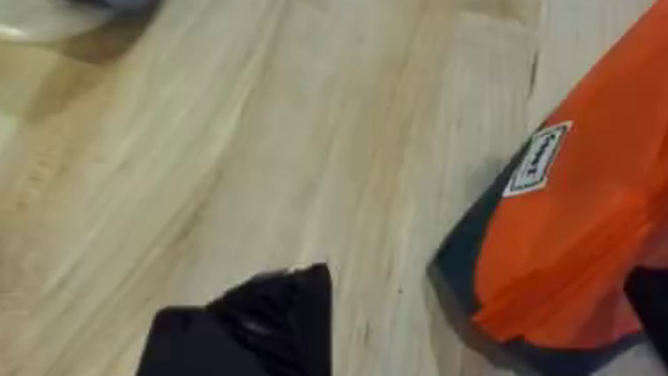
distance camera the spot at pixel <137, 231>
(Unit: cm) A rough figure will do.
27 cm
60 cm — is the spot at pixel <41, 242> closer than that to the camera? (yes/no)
Yes
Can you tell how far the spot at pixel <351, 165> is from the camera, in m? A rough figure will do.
0.30 m
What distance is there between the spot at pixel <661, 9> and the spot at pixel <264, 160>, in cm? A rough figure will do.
17 cm
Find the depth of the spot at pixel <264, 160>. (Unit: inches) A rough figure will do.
12 in
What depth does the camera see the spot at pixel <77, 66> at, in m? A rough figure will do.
0.31 m
